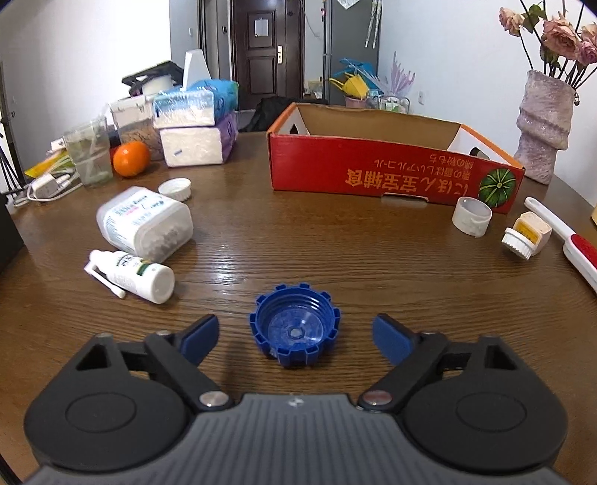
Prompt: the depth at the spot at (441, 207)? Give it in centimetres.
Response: It's 30.3 cm away.

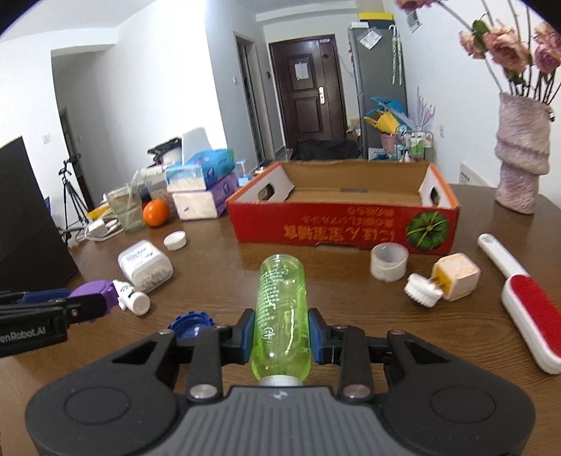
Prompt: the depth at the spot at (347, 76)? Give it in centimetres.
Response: It's 356.7 cm away.

